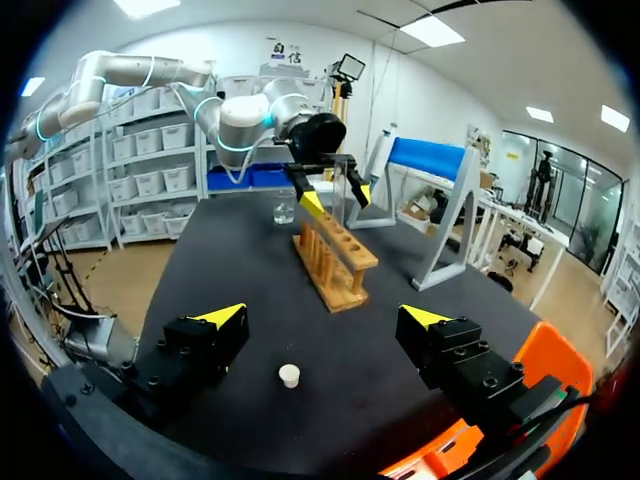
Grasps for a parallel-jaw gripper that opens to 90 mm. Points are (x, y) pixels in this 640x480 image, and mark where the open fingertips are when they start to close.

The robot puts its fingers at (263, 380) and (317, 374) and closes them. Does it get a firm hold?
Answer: Yes

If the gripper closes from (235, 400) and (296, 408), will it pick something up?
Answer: No

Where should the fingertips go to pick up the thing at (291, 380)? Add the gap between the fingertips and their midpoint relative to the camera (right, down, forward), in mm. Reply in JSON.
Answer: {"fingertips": [[272, 378], [309, 380]], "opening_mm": 41, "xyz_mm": [-38, 162, 192]}

